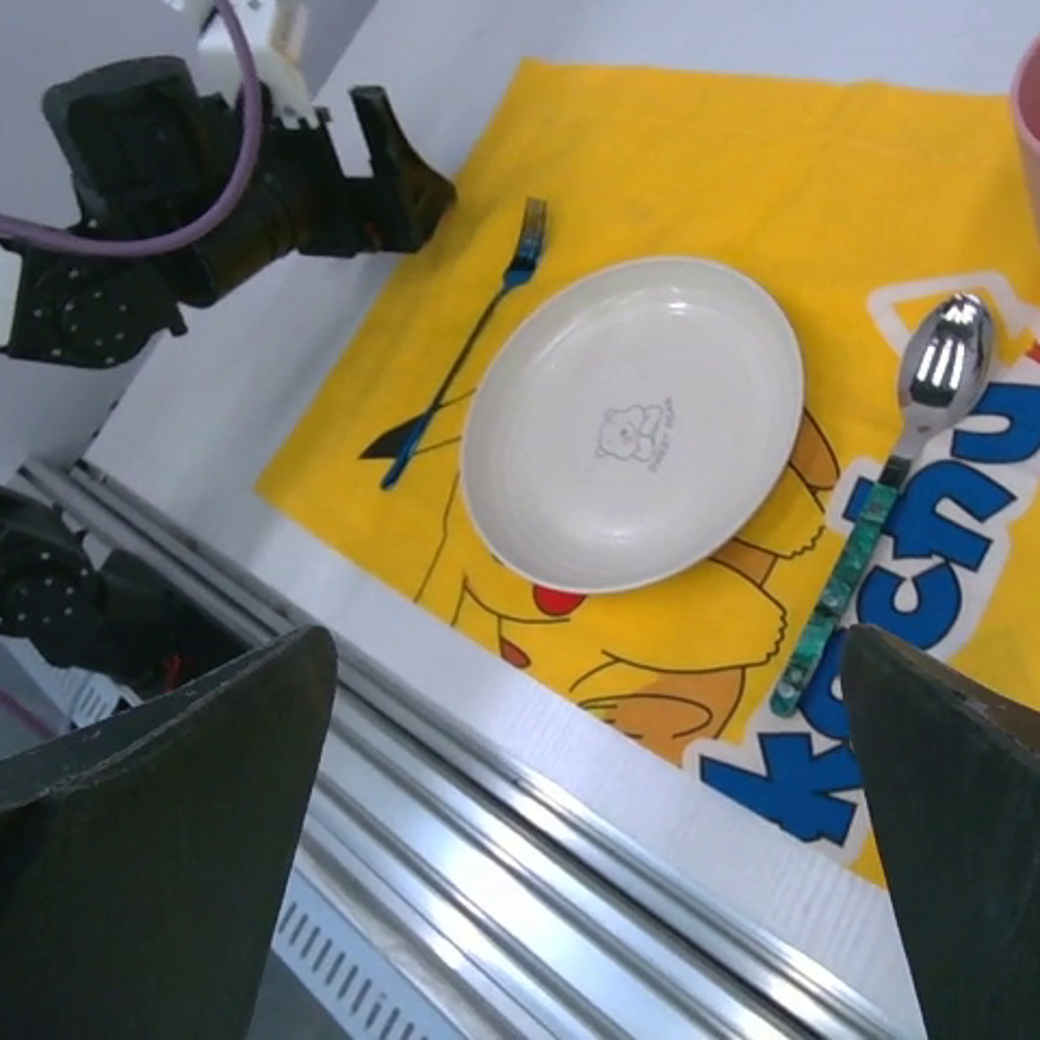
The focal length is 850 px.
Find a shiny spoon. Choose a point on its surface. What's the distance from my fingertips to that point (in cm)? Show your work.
Where the fingertips would meet: pixel (585, 642), depth ~ 14.9 cm
Shiny spoon: pixel (945, 362), depth ~ 38.4 cm
Ahead = object depth - fingertip depth = 38.4 - 14.9 = 23.5 cm
Right of the fingertips ~ 15.8 cm
Down from the fingertips ~ -9.5 cm
Straight-line distance = sqrt(ahead**2 + right**2 + down**2) = sqrt(23.5**2 + 15.8**2 + (-9.5)**2) = 29.9 cm
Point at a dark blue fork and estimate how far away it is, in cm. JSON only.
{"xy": [536, 211], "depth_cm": 55.7}
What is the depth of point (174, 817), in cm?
9.3
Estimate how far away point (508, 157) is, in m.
0.611
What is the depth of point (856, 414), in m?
0.417
